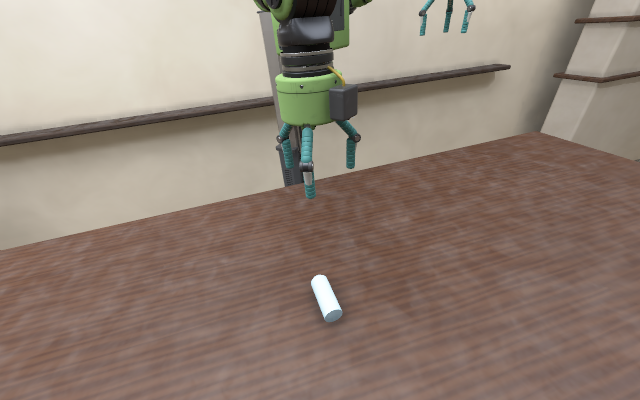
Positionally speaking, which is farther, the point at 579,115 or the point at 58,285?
the point at 579,115

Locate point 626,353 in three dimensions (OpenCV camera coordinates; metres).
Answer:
(0.488, 0.244, 0.406)

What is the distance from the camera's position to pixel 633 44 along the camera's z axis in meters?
1.700

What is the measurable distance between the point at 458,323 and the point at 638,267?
428 mm

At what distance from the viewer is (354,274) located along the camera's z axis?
574mm

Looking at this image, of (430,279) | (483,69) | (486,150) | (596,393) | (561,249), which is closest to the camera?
(596,393)

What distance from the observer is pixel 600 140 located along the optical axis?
84.52 inches

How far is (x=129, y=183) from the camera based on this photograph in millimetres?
1614

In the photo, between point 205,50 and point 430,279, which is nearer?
point 430,279

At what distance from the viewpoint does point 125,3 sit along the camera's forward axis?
3.930 feet

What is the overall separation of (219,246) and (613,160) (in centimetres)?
134.8

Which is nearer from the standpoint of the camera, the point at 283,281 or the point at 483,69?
the point at 283,281

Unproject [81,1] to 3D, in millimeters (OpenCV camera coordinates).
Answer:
(-1078, -897, 1152)

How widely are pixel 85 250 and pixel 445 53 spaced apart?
7.312ft

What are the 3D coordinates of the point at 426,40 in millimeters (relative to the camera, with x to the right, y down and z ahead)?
(717, -1074, 1717)

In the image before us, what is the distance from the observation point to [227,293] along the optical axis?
55.7cm

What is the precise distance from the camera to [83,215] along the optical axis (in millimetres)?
1629

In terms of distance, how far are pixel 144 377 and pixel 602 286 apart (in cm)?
86.7

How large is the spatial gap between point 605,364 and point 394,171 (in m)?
0.683

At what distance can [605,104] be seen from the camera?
1928mm

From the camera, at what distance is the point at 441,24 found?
1.693 meters

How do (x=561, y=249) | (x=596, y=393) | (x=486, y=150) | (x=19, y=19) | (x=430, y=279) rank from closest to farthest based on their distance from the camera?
(x=596, y=393)
(x=430, y=279)
(x=561, y=249)
(x=486, y=150)
(x=19, y=19)

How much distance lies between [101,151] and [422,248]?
5.858 ft
